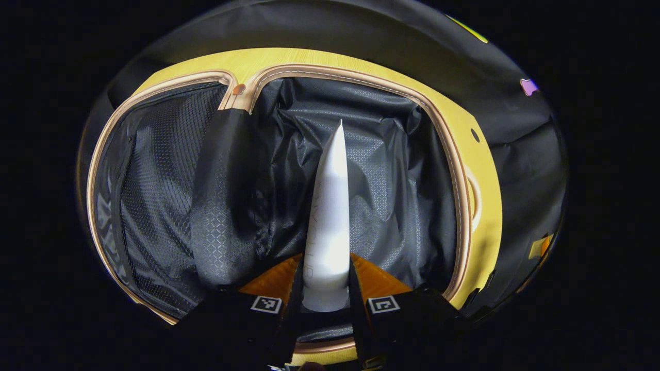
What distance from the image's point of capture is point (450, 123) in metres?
0.300

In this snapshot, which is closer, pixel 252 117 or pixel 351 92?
pixel 252 117

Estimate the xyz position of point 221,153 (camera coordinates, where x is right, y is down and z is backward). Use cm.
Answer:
(-7.0, -2.6, -8.9)

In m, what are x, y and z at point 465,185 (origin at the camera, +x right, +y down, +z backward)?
(0.149, -0.004, -0.135)

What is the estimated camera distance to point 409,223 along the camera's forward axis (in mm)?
184

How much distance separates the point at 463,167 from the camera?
13.9 centimetres

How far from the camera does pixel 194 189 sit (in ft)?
0.269

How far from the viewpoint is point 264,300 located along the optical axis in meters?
0.059

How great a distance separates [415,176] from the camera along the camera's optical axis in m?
0.199

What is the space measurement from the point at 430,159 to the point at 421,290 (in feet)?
0.569

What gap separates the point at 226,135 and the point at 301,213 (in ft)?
0.329

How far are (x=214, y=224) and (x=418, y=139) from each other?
0.246 m

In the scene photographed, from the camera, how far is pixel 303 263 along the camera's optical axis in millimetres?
114

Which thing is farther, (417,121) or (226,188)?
(417,121)

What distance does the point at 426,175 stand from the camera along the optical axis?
18.4cm

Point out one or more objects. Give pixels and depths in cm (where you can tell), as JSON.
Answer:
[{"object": "mesh pocket", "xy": [154, 196]}, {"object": "white tube", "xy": [330, 216], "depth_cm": 12.2}]

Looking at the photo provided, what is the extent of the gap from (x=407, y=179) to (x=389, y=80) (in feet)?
0.489

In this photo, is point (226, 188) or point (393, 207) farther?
point (393, 207)
